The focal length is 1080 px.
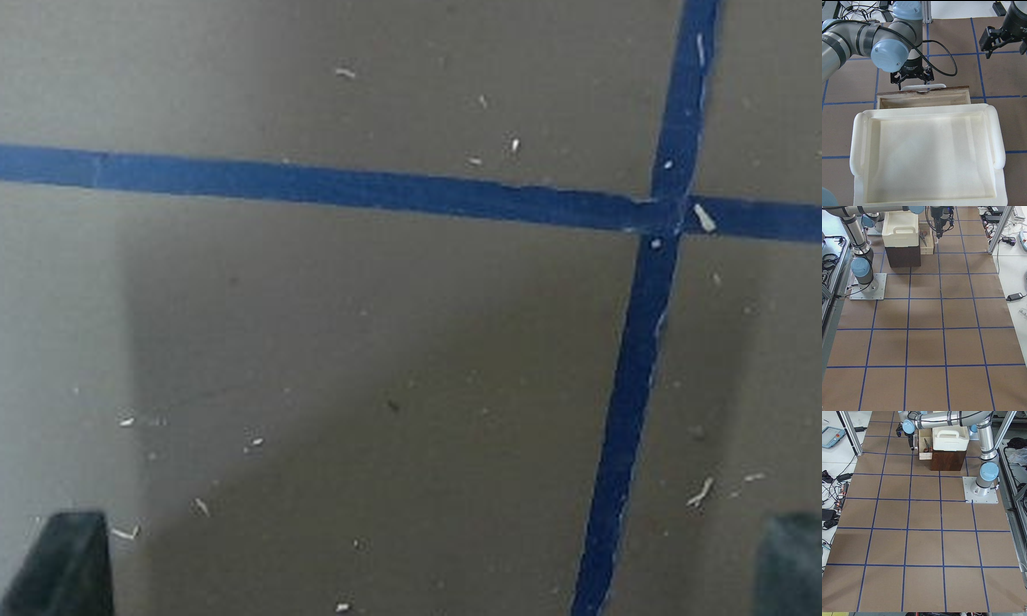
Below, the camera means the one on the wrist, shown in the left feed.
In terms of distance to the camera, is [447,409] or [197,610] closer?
[447,409]

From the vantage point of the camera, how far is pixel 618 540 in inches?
12.16

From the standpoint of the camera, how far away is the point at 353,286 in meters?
0.278

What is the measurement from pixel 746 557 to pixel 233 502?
14.5cm

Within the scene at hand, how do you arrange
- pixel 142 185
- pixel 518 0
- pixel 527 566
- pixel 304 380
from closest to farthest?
1. pixel 518 0
2. pixel 142 185
3. pixel 304 380
4. pixel 527 566

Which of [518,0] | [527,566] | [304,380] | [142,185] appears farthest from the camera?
[527,566]

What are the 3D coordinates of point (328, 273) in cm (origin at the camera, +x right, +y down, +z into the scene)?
(-2.1, -0.9, 27.6)

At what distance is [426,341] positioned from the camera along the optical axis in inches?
11.18

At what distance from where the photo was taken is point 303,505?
0.307 meters

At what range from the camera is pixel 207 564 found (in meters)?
0.317

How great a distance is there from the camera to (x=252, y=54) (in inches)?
9.96

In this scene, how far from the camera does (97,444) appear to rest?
30.1cm

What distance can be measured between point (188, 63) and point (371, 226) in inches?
2.38

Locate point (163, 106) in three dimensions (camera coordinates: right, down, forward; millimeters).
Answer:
(-61, -49, 259)

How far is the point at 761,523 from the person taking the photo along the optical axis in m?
0.305

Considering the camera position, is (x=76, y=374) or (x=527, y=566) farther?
(x=527, y=566)

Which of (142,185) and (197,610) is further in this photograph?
(197,610)

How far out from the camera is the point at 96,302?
0.282 meters

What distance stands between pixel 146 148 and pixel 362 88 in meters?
0.056

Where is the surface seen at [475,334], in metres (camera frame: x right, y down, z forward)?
(0.017, 0.007, 0.283)

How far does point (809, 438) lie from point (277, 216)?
0.152m

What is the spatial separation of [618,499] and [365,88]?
13.4 centimetres
